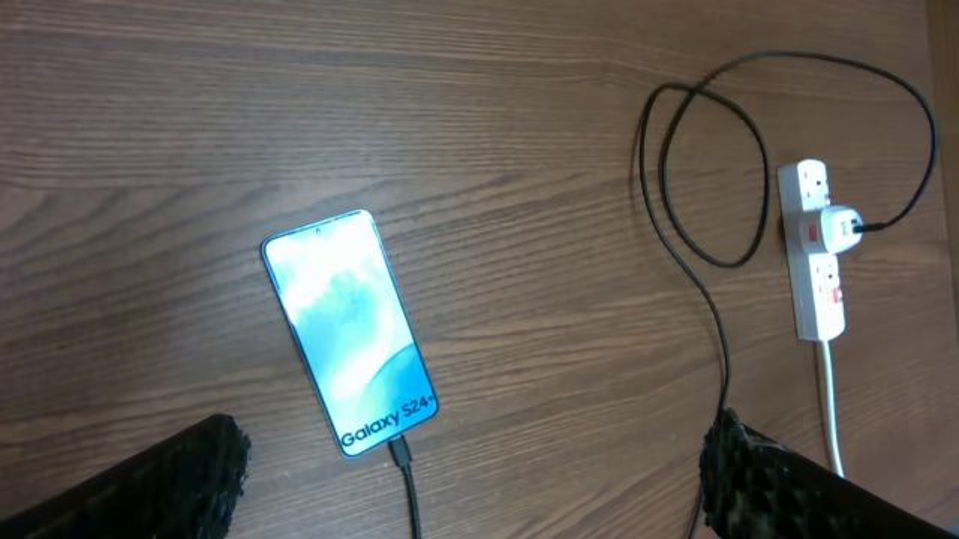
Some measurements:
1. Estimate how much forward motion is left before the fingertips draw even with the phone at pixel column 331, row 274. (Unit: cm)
Approx. 22.1 centimetres.
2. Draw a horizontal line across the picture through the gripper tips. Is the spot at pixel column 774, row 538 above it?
No.
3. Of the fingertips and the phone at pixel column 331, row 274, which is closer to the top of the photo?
The phone at pixel column 331, row 274.
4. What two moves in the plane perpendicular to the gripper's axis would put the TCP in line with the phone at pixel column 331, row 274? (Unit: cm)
9.9 centimetres to the left; 7.4 centimetres down.
